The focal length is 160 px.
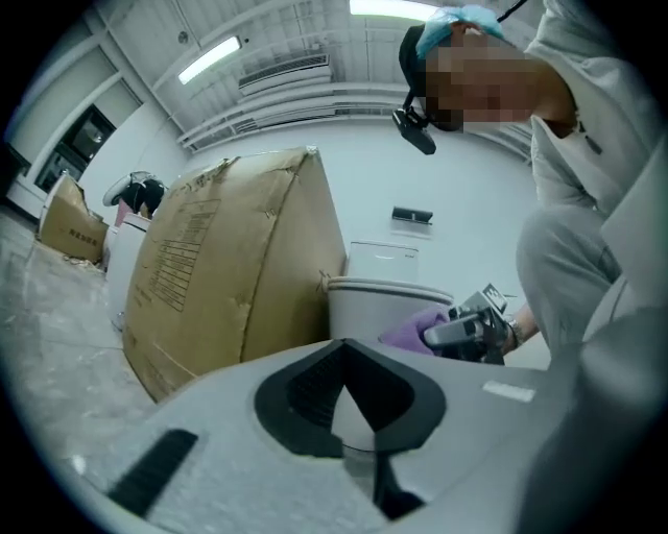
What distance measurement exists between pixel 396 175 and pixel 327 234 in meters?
1.19

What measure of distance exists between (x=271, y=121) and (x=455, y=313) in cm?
292.5

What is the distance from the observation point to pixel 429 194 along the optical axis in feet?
3.82

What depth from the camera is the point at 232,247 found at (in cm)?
20.4

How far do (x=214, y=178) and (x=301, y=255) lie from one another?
258mm

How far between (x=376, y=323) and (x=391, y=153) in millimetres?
1681

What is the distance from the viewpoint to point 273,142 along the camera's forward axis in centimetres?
172.0

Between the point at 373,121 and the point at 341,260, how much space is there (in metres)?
2.04

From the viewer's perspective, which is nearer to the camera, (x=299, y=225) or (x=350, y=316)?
(x=299, y=225)

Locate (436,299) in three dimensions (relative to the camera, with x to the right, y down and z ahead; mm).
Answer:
(200, 78, 289)

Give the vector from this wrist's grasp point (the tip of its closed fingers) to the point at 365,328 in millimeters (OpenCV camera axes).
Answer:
(49, 88, 210)

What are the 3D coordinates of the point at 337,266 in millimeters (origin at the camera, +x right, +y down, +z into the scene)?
(-7, 18, 675)

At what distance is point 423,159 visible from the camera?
130.4 centimetres

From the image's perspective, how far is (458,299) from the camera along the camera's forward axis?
0.90 m

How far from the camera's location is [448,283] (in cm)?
94.1

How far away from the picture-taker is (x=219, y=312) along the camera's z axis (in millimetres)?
178

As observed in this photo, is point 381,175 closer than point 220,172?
No

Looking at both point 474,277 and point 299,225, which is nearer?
point 299,225

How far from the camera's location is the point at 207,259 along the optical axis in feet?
0.66

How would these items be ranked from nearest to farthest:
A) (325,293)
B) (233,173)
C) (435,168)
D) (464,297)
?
(233,173) < (325,293) < (464,297) < (435,168)

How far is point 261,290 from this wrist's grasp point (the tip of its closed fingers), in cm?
14.2

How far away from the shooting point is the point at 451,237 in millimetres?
1033

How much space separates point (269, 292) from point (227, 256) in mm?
83

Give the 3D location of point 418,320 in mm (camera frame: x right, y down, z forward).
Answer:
(116, 87, 211)

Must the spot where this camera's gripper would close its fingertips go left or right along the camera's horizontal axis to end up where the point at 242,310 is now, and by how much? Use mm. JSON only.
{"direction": "left", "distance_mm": 132}

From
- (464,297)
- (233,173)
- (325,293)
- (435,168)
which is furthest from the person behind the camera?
(435,168)

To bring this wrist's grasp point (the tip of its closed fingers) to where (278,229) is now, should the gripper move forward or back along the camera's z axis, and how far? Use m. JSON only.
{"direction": "forward", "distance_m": 0.112}
